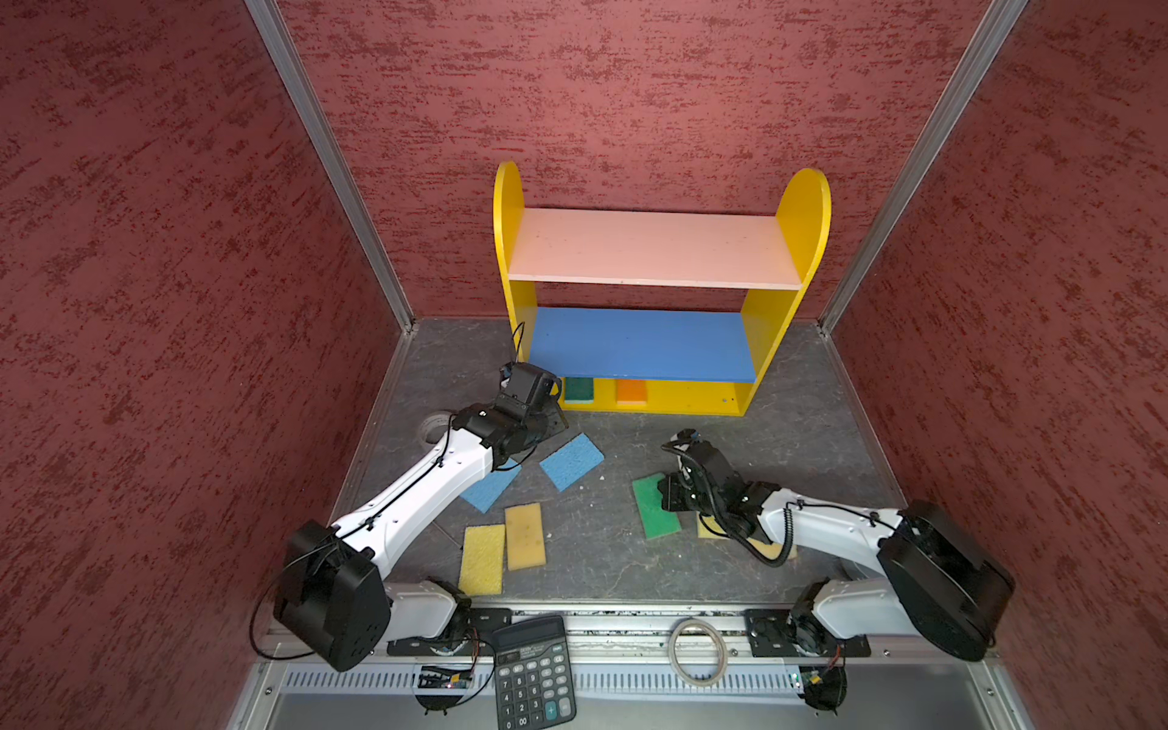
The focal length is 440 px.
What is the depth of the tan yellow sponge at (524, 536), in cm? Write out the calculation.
Actual size ~ 11.6 cm
Opposite edges: (522, 505), (527, 568)
Size in pixels = sqrt((527 - 522)**2 + (568 - 505)**2) = 63 px
Distance = focal length * actual size / size in pixels = 440 * 11.6 / 63 = 81.0 cm
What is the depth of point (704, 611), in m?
0.784
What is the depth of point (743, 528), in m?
0.635
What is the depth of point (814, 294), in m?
1.213
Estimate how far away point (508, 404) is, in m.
0.631
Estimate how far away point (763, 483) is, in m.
0.668
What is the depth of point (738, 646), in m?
0.741
